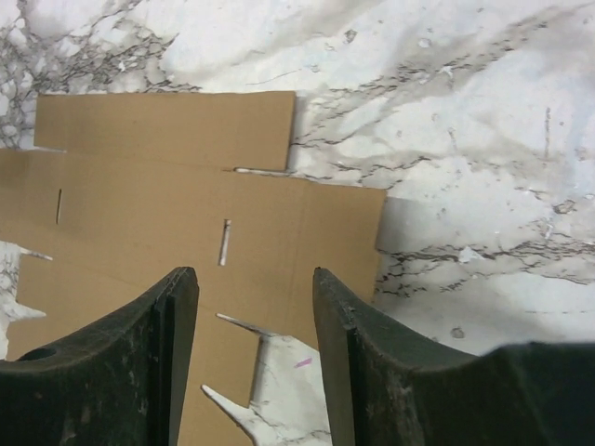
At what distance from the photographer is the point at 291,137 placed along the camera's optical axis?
0.786 ft

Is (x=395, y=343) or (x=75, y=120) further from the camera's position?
(x=75, y=120)

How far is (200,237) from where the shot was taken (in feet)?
0.866

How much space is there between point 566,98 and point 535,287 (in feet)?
0.274

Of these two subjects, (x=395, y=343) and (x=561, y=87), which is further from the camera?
(x=561, y=87)

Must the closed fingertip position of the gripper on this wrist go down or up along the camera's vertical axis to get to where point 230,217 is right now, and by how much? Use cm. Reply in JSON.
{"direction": "up", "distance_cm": 2.3}

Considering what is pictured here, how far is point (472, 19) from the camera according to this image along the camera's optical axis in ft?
0.661

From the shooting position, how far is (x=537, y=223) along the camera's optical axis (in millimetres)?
186

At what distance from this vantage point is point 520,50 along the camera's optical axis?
0.192 meters

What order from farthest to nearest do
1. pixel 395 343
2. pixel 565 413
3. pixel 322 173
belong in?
pixel 322 173 → pixel 395 343 → pixel 565 413

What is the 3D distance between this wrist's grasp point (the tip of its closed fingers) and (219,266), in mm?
114

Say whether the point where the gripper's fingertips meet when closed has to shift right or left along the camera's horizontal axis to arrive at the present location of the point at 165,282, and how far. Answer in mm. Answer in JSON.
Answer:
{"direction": "left", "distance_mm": 25}

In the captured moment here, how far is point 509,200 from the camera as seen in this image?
19.1 centimetres

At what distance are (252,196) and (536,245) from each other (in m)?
0.150

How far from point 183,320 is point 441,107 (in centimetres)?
16.1

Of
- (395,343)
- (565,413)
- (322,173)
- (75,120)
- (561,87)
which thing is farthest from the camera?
(75,120)

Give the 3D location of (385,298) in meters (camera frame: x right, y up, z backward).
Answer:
(0.045, -0.039, -0.212)

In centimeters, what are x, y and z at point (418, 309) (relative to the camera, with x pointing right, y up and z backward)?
(6.0, -4.3, -20.5)

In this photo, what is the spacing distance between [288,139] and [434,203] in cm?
9.0

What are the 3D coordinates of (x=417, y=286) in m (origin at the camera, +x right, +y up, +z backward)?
(0.059, -0.032, -0.205)

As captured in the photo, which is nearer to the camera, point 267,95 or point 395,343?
point 395,343

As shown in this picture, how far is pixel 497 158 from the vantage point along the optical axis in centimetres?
19.4

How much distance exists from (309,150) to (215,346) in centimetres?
13.6

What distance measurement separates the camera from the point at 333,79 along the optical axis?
0.231 m

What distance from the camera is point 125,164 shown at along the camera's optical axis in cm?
29.8

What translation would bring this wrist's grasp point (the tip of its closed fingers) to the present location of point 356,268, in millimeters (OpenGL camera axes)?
(48, -4, -70)

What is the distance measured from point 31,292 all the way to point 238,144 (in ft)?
0.807
